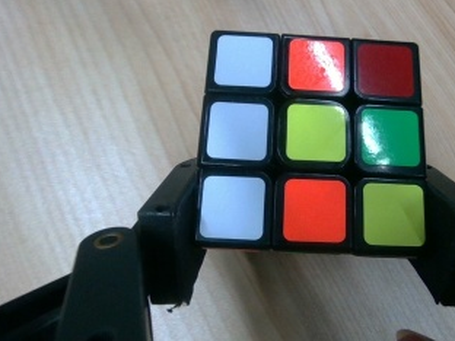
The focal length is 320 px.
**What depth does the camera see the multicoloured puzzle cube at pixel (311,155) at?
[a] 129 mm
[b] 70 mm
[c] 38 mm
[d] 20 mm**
[b] 70 mm

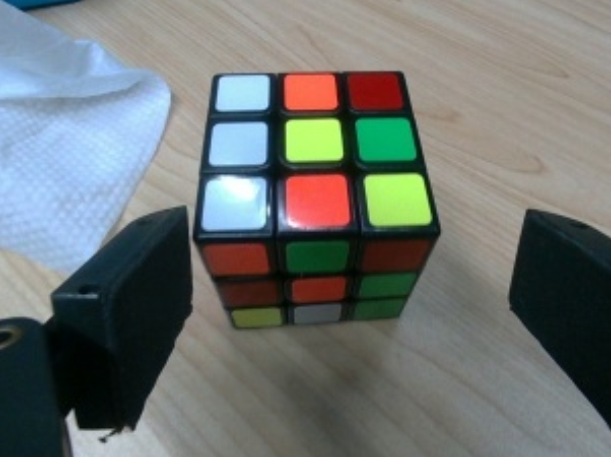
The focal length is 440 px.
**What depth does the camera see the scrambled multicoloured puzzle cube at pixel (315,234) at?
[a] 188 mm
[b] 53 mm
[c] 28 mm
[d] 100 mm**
[d] 100 mm

